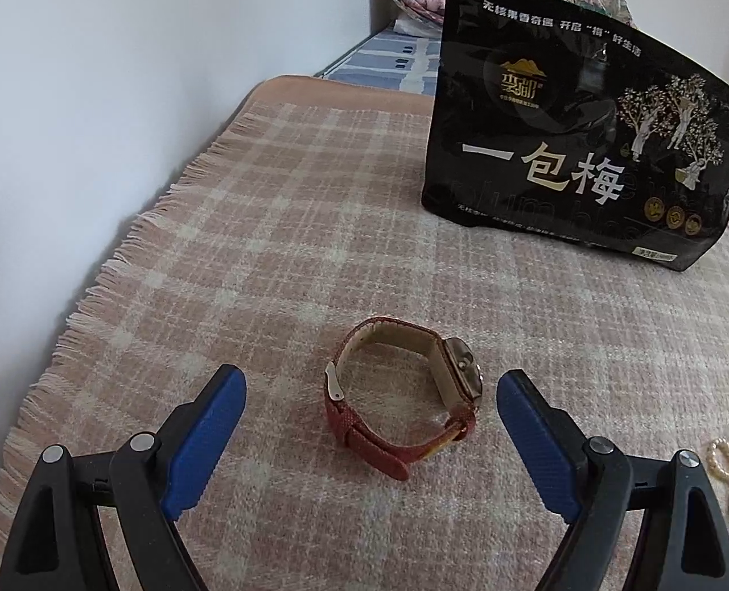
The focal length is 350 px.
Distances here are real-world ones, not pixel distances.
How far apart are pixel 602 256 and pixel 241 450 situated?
0.784 feet

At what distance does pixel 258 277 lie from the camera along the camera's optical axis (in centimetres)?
17.7

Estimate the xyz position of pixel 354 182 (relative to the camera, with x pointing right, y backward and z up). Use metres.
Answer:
(-0.007, -0.234, 0.078)

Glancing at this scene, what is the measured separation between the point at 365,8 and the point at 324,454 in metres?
0.942

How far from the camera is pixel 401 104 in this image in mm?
326

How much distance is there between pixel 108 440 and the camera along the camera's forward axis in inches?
4.48

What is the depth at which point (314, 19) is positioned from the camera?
41.7 centimetres

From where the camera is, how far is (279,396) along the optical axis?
137mm

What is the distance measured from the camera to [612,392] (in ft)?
0.449

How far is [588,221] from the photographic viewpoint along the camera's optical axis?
0.189 metres

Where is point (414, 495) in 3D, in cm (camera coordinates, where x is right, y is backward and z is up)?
(1.8, -11.3, -7.4)

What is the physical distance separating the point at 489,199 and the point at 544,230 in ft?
0.144

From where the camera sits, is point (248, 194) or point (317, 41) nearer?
point (248, 194)

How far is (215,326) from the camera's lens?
6.15 inches

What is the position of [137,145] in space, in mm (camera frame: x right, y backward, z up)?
(-163, -195, 104)

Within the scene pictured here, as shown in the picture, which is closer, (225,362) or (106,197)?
(225,362)

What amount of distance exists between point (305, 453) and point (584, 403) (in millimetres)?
126

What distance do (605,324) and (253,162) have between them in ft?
0.874

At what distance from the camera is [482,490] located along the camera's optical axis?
0.114 m

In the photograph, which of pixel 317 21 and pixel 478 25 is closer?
pixel 478 25

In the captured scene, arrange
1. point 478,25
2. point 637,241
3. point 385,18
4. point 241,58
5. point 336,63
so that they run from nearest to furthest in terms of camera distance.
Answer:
point 478,25 → point 637,241 → point 241,58 → point 336,63 → point 385,18

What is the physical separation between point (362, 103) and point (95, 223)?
274 millimetres

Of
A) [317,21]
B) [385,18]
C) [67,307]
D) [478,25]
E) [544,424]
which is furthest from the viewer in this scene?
[385,18]
